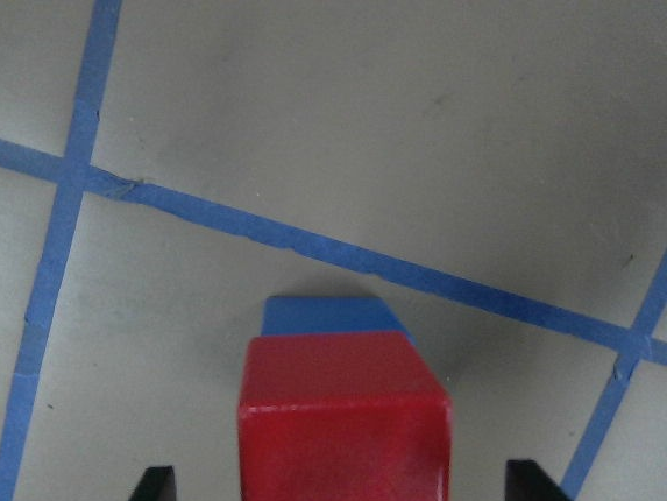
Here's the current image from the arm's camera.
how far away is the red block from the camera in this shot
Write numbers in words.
twelve centimetres
